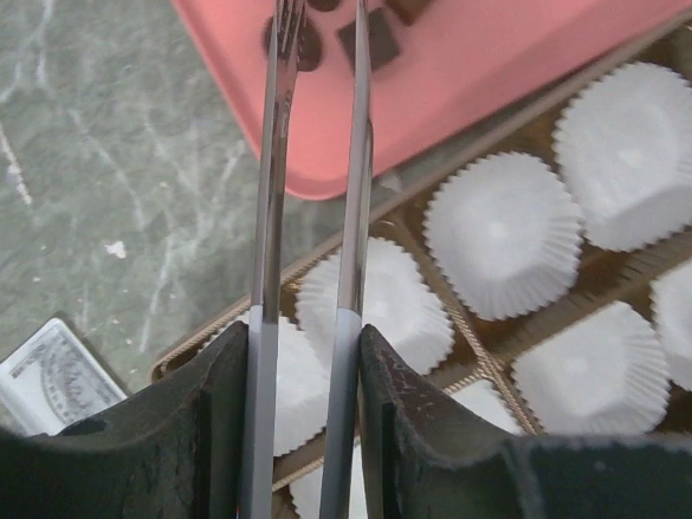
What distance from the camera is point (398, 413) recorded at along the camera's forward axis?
82mm

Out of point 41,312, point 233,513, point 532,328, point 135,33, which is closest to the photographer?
point 233,513

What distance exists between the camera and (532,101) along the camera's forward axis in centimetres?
27.8

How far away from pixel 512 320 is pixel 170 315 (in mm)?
209

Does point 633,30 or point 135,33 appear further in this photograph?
point 135,33

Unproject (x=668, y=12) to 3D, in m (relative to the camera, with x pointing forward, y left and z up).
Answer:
(0.265, -0.163, 0.125)

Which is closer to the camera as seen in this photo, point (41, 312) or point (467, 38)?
point (467, 38)

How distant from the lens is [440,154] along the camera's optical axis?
0.292m

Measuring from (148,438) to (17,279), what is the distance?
331 millimetres

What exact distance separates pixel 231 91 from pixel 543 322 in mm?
211

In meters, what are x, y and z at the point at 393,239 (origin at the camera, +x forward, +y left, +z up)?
(0.265, -0.024, 0.010)

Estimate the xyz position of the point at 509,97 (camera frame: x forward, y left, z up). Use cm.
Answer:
(27.8, -8.7, 8.7)

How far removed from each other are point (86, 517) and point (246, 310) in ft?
0.762

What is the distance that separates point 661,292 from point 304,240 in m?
0.198

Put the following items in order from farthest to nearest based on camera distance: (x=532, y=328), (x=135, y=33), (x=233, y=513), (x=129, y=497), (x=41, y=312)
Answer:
(x=41, y=312) → (x=135, y=33) → (x=532, y=328) → (x=233, y=513) → (x=129, y=497)

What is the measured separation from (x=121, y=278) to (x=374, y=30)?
8.46 inches

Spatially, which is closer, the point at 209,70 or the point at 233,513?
the point at 233,513

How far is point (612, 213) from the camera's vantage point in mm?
286

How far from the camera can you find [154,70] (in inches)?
11.80

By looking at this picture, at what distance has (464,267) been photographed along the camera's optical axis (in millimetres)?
293

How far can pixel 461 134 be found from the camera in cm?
28.7

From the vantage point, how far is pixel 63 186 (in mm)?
318

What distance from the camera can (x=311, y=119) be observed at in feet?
0.963
